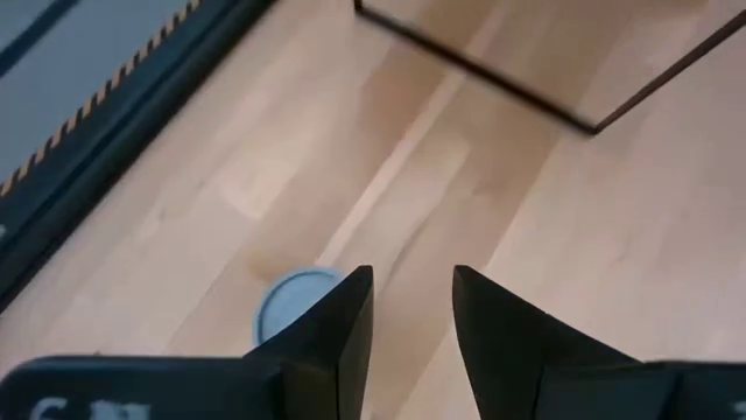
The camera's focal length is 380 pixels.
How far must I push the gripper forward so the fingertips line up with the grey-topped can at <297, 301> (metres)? 0.089m
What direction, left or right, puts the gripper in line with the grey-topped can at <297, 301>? left
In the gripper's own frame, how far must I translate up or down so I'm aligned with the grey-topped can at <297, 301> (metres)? 0.065m down
